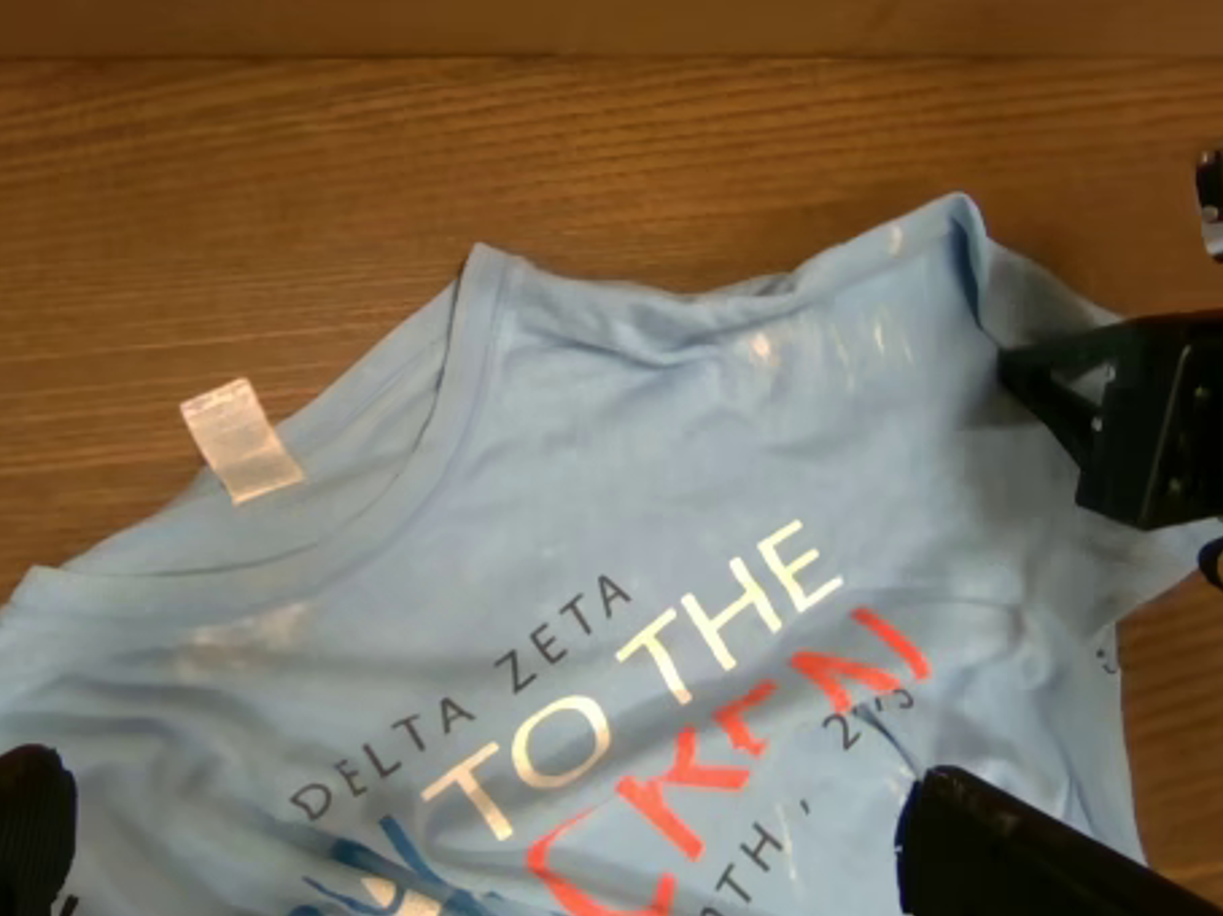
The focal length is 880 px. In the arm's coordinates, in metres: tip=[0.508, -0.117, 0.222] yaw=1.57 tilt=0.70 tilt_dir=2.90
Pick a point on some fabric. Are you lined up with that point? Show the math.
Fabric: pixel (499, 704)
Spot straight below the gripper: (364, 719)
Error right in the picture: about 0.048 m
Error up in the picture: about 0.005 m
Picture right, in the arm's axes = (cos(yaw), sin(yaw)) = (cos(1.57), sin(1.57)) = (0.001, 1.000)
Picture up, in the arm's axes = (-sin(yaw), cos(yaw)) = (-1.000, 0.001)
Move = error right * picture right + error up * picture up = 0.048 * (0.001, 1.000) + 0.005 * (-1.000, 0.001) = (-0.005, 0.048) m
Target = tip + move = (0.508, -0.117) + (-0.005, 0.048) = (0.503, -0.069) m
Length of the move = sqrt((-0.005)^2 + 0.048^2) = 0.048 m
Lined up (within 0.02 m)? 0.048 >= 0.02, so no
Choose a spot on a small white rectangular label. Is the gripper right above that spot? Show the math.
Small white rectangular label: pixel (230, 427)
Spot straight below the gripper: (364, 719)
Error right in the picture: about -0.054 m
Error up in the picture: about 0.105 m
Picture right, in the arm's axes = (cos(yaw), sin(yaw)) = (cos(1.57), sin(1.57)) = (0.001, 1.000)
Picture up, in the arm's axes = (-sin(yaw), cos(yaw)) = (-1.000, 0.001)
Move = error right * picture right + error up * picture up = -0.054 * (0.001, 1.000) + 0.105 * (-1.000, 0.001) = (-0.105, -0.054) m
Target = tip + move = (0.508, -0.117) + (-0.105, -0.054) = (0.403, -0.171) m
Length of the move = sqrt((-0.105)^2 + (-0.054)^2) = 0.118 m
Lined up (within 0.02 m)? 0.118 >= 0.02, so no
